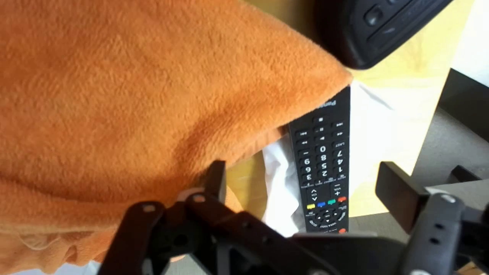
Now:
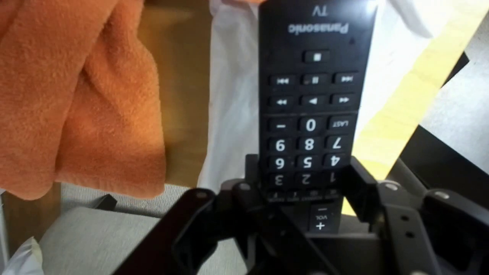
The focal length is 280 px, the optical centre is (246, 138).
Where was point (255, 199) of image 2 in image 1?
on the gripper
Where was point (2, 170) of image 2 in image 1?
hidden
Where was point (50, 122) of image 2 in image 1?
hidden
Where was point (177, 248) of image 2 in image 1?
on the gripper
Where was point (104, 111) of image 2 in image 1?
hidden
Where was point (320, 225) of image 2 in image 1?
hidden
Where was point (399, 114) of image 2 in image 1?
[402, 148]
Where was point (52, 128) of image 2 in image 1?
hidden
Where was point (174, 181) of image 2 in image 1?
hidden
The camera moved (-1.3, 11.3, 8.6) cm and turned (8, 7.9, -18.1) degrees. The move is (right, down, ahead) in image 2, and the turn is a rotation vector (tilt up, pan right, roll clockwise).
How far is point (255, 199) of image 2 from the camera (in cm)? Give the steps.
Match in image 1: it moves with the camera, so can't triangulate
Estimated depth ≈ 11.0 cm
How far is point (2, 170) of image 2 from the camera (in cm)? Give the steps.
Match in image 1: hidden, so can't triangulate
Estimated depth ≈ 18.2 cm
